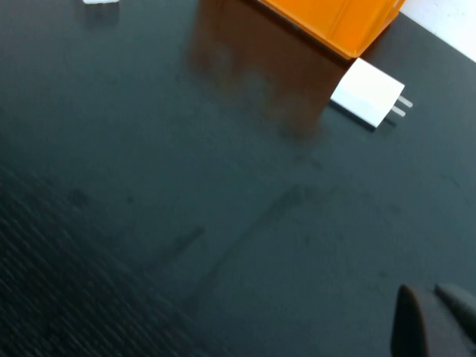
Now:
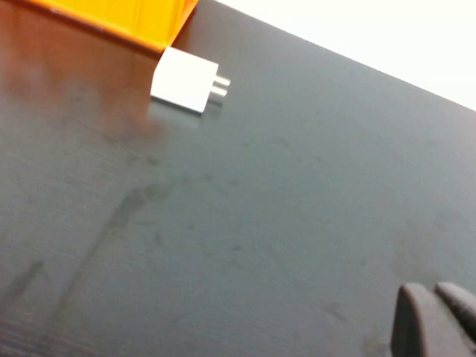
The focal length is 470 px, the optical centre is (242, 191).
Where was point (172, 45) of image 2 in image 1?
[361, 56]
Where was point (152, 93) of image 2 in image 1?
[331, 99]
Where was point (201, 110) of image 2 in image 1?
[376, 126]
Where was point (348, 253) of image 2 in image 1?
out of view
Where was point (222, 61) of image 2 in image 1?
[406, 82]
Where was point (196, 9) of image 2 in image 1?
[391, 25]
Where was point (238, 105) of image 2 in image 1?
[413, 130]
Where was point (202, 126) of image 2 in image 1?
[371, 142]
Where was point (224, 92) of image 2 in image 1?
[403, 114]
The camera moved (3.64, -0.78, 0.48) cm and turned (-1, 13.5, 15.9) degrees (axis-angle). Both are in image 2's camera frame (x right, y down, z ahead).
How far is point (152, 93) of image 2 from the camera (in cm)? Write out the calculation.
In image 1: (331, 99)
Lens distortion: small
Without the rotation = (331, 99) rotated by (1, -13.5, -15.9) degrees = (191, 86)
Parallax in x = 191 - 152 = 39 px
Pixels from centre = 191 - 242 = -51 px
Depth = (focal length · move right - pixels from centre · move ahead) / parallax = (470 · 3.64 - (-51) · 0.48) / 39 = (1710.8 - (-24.48)) / 39 = 1735.28 / 39 = 44.5 cm
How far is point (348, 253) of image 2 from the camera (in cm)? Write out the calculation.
In image 1: out of view, so can't triangulate
Depth by eye ≈ 40.4 cm
